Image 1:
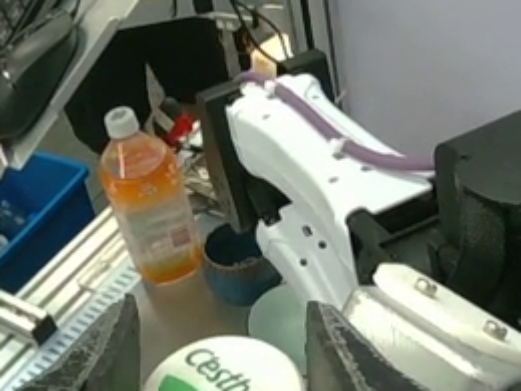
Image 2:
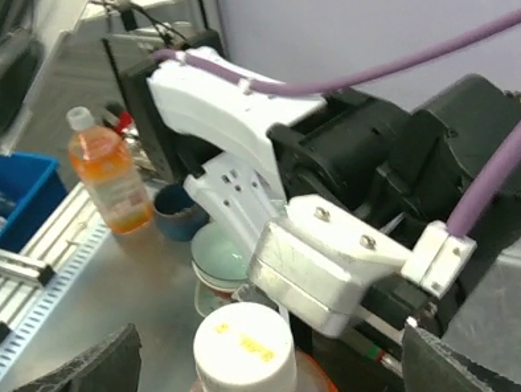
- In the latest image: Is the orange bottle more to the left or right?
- left
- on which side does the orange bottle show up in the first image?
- left
